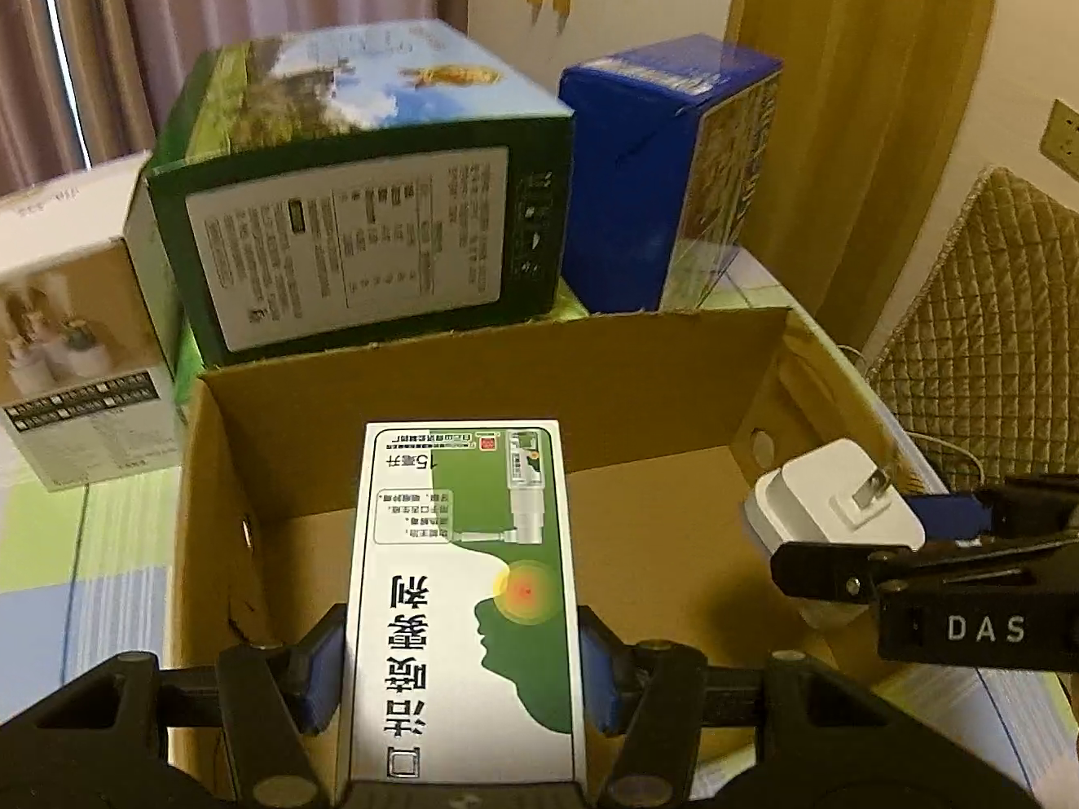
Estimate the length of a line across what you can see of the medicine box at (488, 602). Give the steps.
Real size ≈ 5.4 cm
Edge pixels: (349, 602), (575, 602)
Size in pixels = 575 - 349 = 226 px
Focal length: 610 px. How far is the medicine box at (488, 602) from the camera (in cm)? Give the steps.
Distance = focal length × real size / size in pixels = 610 × 5.4 / 226 = 14.6 cm
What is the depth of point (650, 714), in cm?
7.8
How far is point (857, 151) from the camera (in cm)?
57.9
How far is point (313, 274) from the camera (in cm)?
28.7
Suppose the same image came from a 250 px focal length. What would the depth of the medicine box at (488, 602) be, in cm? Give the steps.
Distance = focal length × real size / size in pixels = 250 × 5.4 / 226 = 6.0 cm
